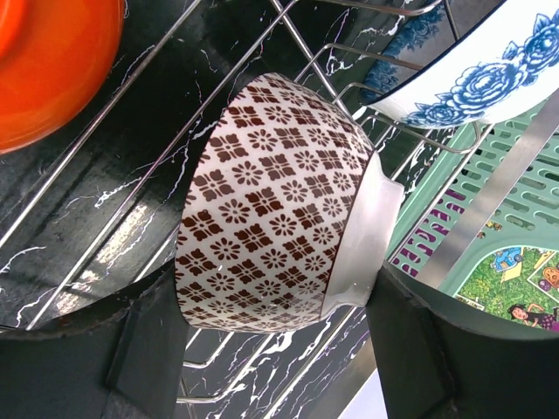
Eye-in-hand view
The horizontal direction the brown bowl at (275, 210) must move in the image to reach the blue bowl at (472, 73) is right.
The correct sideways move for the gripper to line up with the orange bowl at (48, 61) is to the left.
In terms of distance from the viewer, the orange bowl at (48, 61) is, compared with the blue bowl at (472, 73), closer.
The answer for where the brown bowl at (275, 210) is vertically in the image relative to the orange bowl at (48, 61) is down.
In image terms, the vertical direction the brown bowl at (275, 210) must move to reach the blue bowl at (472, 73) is up.
